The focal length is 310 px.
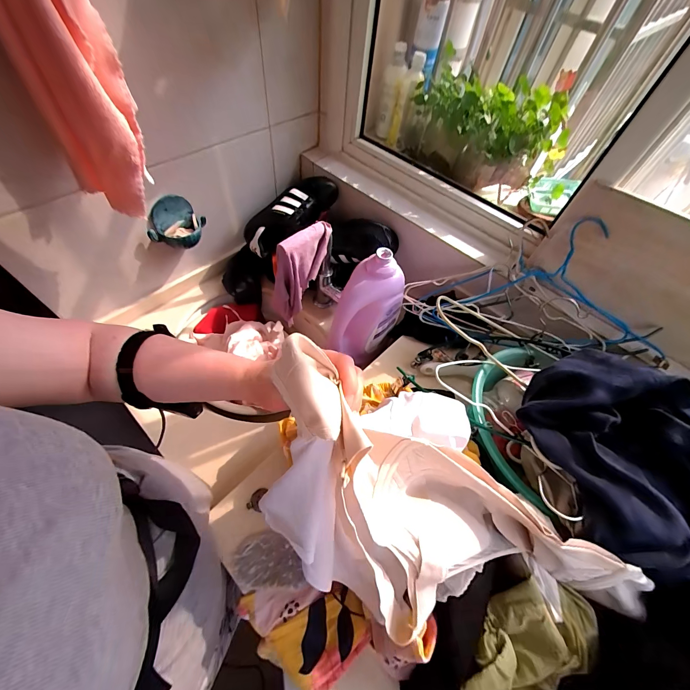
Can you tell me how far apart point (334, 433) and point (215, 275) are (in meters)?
0.752

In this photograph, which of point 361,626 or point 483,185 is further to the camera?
point 483,185

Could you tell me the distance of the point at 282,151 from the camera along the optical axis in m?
0.815

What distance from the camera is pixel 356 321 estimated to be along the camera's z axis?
2.059 ft

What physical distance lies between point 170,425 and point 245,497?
0.831ft

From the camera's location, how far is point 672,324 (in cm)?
52.6

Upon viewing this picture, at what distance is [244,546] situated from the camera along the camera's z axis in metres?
0.457

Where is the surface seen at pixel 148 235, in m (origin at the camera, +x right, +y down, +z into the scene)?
(-0.432, -0.241, 0.680)

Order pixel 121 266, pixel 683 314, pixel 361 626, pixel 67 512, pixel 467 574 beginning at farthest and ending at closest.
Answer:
pixel 121 266, pixel 683 314, pixel 361 626, pixel 467 574, pixel 67 512

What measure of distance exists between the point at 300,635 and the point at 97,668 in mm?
302

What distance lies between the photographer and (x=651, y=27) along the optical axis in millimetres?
863

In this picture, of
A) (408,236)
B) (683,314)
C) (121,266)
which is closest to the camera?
(683,314)

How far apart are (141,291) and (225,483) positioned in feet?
1.648

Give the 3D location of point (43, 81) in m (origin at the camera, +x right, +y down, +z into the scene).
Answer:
(-0.368, -0.321, 0.377)

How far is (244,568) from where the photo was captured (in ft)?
1.440

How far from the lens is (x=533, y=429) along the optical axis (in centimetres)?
39.9

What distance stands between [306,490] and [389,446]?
0.296 feet

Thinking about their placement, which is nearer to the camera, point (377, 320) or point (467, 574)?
point (467, 574)

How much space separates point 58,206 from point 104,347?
40.3cm

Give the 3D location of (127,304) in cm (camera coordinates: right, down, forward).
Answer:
(-52.2, -9.8, 74.2)

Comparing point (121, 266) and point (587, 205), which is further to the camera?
point (121, 266)

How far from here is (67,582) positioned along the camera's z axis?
7.64 inches

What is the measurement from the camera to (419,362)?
64.9 cm
